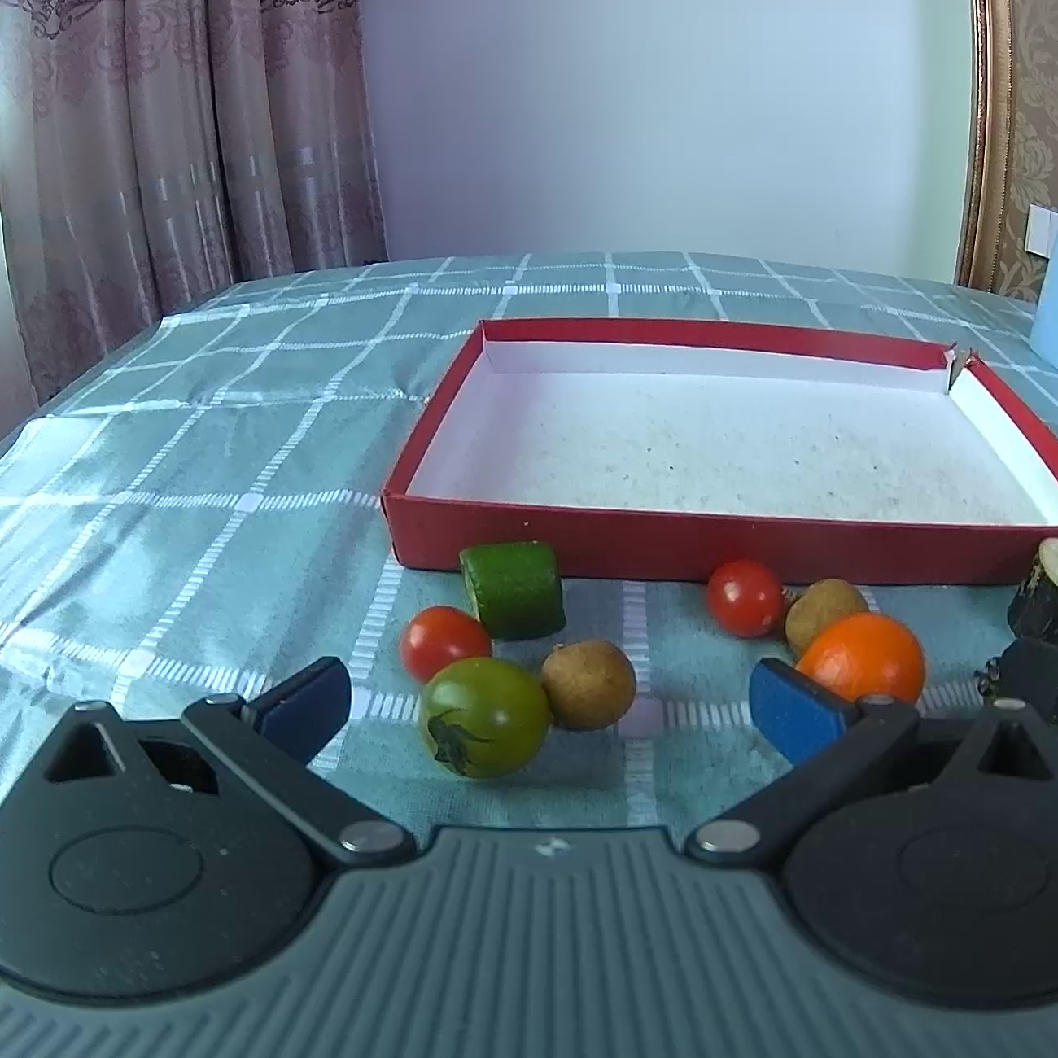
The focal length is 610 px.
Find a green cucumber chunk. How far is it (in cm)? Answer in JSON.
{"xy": [513, 588], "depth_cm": 18.3}
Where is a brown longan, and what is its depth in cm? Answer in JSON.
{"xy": [588, 681], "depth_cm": 15.8}
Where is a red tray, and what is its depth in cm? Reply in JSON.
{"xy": [746, 546], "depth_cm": 19.8}
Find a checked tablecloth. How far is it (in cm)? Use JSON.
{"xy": [160, 487], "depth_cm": 27.9}
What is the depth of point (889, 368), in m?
0.334
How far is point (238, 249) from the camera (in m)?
0.896
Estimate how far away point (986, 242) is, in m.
0.762
